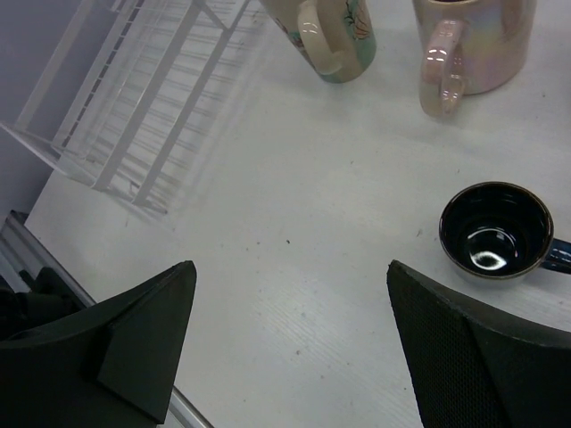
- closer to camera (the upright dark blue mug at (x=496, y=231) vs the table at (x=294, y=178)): upright dark blue mug
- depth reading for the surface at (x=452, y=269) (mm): 294
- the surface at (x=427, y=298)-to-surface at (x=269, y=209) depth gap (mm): 289
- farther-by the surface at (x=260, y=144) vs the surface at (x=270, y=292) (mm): 59
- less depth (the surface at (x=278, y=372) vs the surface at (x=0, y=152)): surface at (x=278, y=372)
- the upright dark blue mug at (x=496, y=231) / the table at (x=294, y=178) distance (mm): 203
